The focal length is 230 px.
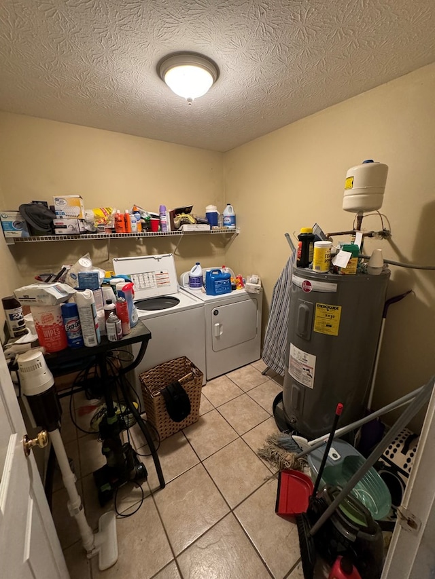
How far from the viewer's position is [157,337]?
1750 mm

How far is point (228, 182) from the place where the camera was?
2582 mm

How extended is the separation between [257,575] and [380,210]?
6.40 feet

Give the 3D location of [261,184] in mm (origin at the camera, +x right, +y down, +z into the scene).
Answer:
(418, -1005, 2201)

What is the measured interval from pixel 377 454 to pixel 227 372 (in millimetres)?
1545

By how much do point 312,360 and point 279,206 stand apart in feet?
4.50

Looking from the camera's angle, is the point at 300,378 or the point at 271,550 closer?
the point at 271,550

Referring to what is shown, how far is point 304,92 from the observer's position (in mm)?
1430

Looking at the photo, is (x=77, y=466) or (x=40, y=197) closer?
(x=77, y=466)

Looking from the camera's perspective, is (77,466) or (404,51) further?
(77,466)

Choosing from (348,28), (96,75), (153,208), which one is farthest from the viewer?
(153,208)

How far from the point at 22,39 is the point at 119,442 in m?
1.92

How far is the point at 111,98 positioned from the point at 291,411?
2.32 m

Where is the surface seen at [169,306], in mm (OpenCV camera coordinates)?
(-401, 142, 1931)

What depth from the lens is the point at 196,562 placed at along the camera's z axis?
1009 mm

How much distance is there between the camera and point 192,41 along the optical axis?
1029 mm

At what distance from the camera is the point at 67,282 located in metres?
1.23

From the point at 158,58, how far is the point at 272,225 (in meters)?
1.42

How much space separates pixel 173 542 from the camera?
1.08 metres

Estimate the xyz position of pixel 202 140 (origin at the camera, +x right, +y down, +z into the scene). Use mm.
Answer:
(-139, -1422, 2195)

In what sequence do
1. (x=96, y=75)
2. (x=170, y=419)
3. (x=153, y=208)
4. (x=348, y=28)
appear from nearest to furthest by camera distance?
1. (x=348, y=28)
2. (x=96, y=75)
3. (x=170, y=419)
4. (x=153, y=208)

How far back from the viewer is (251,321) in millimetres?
2289

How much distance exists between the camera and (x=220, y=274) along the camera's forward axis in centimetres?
213
